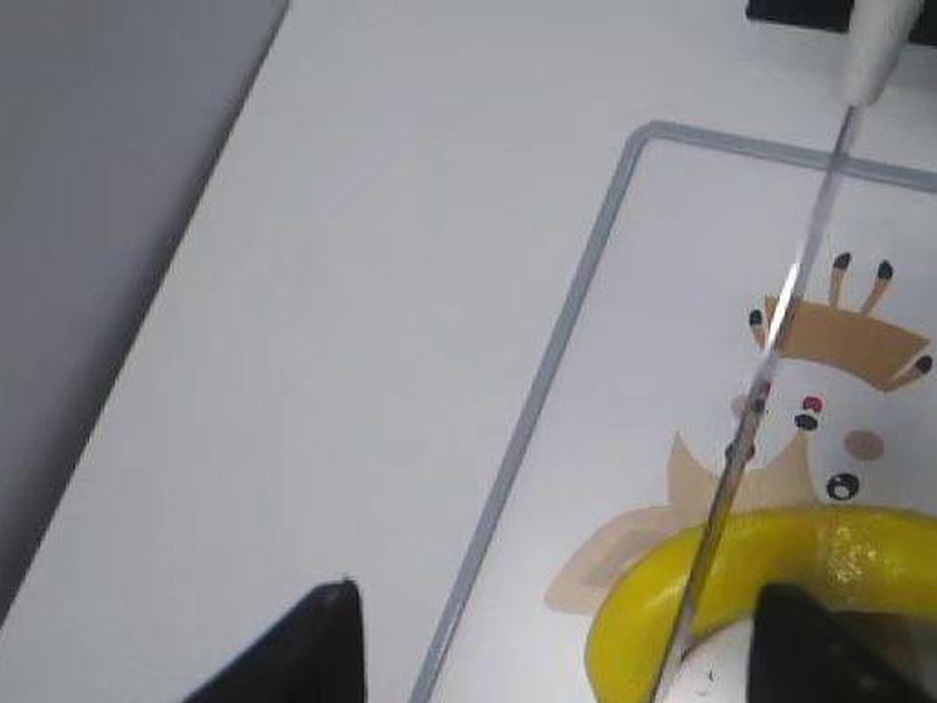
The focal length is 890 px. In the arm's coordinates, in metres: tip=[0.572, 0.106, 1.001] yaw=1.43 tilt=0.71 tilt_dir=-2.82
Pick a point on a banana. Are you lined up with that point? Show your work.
Banana: at (872, 559)
Going straight down, the gripper lands at: (772, 657)
Offset right in the picture: about 0.038 m
Offset up in the picture: about 0.032 m
Picture right, in the arm's axes = (cos(yaw), sin(yaw)) = (cos(1.43), sin(1.43)) = (0.140, 0.990)
Picture up, in the arm's axes = (-sin(yaw), cos(yaw)) = (-0.990, 0.140)
Move = offset right * picture right + offset up * picture up = 0.038 * (0.140, 0.990) + 0.032 * (-0.990, 0.140) = (-0.026, 0.042) m
Target = tip + move = (0.572, 0.106) + (-0.026, 0.042) = (0.546, 0.148) m
Length of the move = sqrt((-0.026)^2 + 0.042^2) = 0.049 m
Lined up (within 0.02 m)? 0.049 >= 0.02, so no
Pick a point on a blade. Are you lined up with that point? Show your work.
Blade: at (822, 205)
Going straight down, the gripper lands at: (772, 657)
Offset right in the picture: about 0.031 m
Offset up in the picture: about 0.175 m
Picture right, in the arm's axes = (cos(yaw), sin(yaw)) = (cos(1.43), sin(1.43)) = (0.140, 0.990)
Picture up, in the arm's axes = (-sin(yaw), cos(yaw)) = (-0.990, 0.140)
Move = offset right * picture right + offset up * picture up = 0.031 * (0.140, 0.990) + 0.175 * (-0.990, 0.140) = (-0.169, 0.055) m
Target = tip + move = (0.572, 0.106) + (-0.169, 0.055) = (0.403, 0.161) m
Length of the move = sqrt((-0.169)^2 + 0.055^2) = 0.178 m
Lined up (within 0.02 m)? 0.178 >= 0.02, so no
